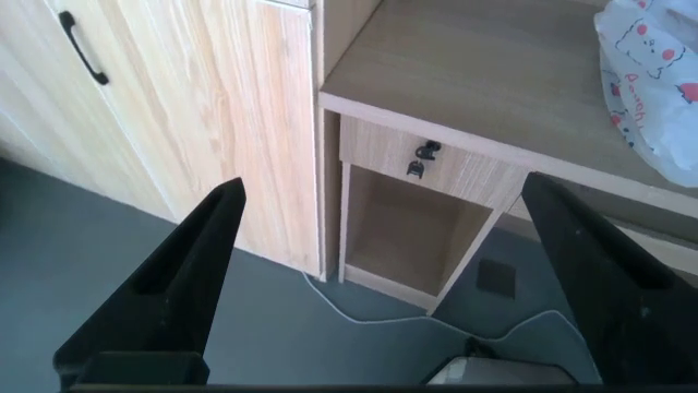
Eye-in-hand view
Estimate the camera's range to the spot at (345, 345). Give it in m. Return JSON.
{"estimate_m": 1.023}
What's the z-distance of the spot at (65, 294) from the camera, in m? Return JSON.
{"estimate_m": 1.093}
Determine whether the spot at (454, 320) is positioned at a distance of less than 2 meters from the camera. Return JSON.
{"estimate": true}
Please tell me the depth of the spot at (420, 248) as seen from the camera. Give it in m. Return JSON.
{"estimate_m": 1.043}
Based on this photo, what's the distance between the spot at (65, 294) and the spot at (345, 345), in m? Return JSON.
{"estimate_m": 0.875}
How far does the spot at (118, 197) sit from the spot at (399, 94), in m? Return JSON.
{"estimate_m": 1.133}
What's the z-distance of the spot at (63, 266) from the camera, in m? Return JSON.
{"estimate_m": 1.145}
